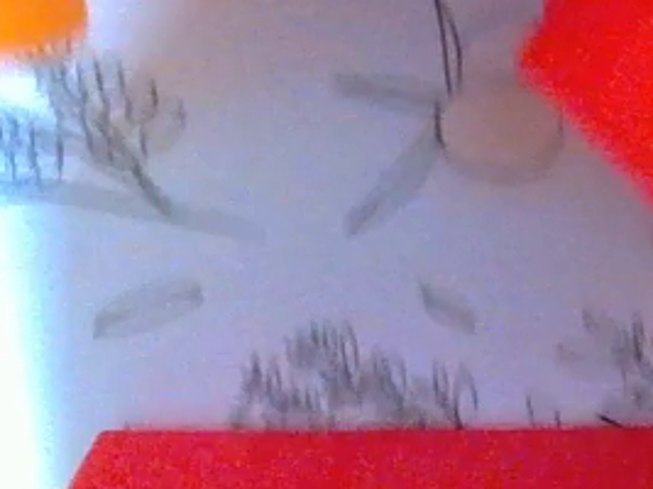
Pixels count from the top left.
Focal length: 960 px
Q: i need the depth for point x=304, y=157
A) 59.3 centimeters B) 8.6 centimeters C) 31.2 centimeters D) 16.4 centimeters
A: B) 8.6 centimeters
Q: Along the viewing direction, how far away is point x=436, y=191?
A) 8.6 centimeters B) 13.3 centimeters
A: A) 8.6 centimeters
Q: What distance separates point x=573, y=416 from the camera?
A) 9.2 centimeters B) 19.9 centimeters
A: A) 9.2 centimeters
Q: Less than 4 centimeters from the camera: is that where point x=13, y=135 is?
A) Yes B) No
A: B) No
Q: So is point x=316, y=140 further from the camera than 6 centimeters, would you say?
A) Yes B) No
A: A) Yes
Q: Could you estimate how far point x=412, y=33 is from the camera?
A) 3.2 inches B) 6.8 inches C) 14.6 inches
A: A) 3.2 inches
